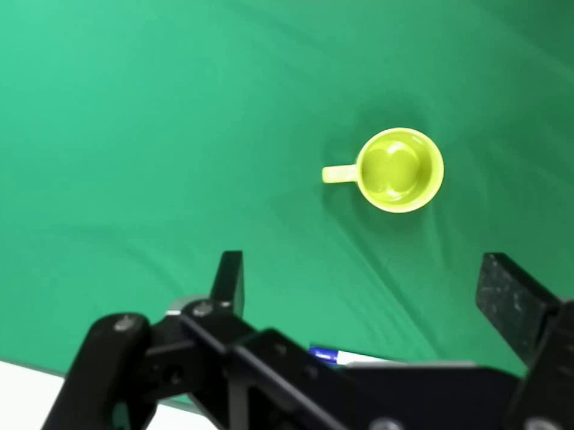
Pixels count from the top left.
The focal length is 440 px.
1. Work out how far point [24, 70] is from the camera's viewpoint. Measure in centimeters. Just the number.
57.0
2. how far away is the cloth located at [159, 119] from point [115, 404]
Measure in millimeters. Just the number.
518
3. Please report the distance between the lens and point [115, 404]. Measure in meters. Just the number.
0.083
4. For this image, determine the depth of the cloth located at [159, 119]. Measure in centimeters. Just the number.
55.9
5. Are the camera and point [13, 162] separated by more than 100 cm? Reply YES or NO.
NO.
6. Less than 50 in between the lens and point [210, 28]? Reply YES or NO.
YES.
